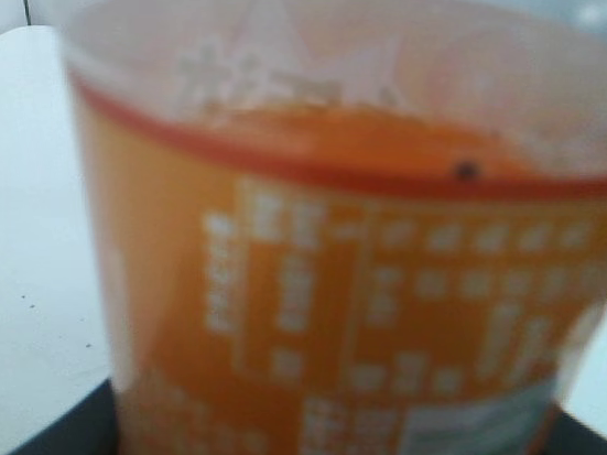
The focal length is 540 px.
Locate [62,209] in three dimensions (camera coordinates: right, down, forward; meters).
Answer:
(-0.135, -0.010, 0.303)

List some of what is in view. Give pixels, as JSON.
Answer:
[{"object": "blurred label", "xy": [364, 316]}]

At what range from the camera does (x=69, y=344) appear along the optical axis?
224mm

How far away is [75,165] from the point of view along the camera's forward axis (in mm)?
344

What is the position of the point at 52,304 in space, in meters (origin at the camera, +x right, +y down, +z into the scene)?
(-0.111, 0.034, 0.242)

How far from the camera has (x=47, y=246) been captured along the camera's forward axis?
0.28 metres

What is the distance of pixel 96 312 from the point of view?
0.791ft

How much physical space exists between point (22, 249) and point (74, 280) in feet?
0.12

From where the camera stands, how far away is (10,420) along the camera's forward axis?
7.61 inches

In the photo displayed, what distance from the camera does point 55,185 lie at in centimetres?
32.2

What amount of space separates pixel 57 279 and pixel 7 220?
6.2cm

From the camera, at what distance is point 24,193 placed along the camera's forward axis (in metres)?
0.31

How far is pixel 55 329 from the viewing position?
230mm
